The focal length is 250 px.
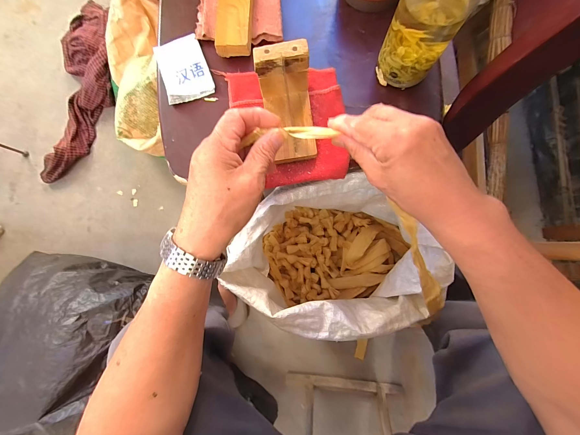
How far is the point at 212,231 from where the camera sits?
207 mm

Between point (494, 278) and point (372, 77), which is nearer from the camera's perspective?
point (494, 278)

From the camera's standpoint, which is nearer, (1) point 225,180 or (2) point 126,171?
(1) point 225,180

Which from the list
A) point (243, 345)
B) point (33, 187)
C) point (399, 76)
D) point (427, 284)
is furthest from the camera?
point (33, 187)

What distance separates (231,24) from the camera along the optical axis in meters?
0.34

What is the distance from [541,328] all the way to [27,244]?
4.016 feet

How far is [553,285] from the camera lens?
0.19 meters

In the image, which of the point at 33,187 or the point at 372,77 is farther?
the point at 33,187

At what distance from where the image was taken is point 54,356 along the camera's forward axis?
1.548ft

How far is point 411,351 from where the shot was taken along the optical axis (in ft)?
2.24

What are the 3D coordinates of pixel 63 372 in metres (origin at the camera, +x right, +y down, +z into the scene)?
(-0.413, 0.284, 0.462)

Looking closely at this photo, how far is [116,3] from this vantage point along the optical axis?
645mm

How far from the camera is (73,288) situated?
56.9 cm

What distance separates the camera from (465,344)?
31.2 cm

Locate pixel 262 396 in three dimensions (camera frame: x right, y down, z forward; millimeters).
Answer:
(-70, 460, 651)

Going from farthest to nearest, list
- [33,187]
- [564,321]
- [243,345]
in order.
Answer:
[33,187] → [243,345] → [564,321]

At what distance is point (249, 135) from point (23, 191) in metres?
1.05

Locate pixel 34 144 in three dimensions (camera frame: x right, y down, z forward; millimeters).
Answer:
(-868, -248, 859)

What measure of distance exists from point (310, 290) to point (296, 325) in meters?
0.16

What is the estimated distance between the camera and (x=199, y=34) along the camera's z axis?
0.36 m

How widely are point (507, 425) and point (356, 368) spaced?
0.49 m

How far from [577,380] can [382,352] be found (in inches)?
23.15

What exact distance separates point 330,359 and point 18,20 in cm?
162.5
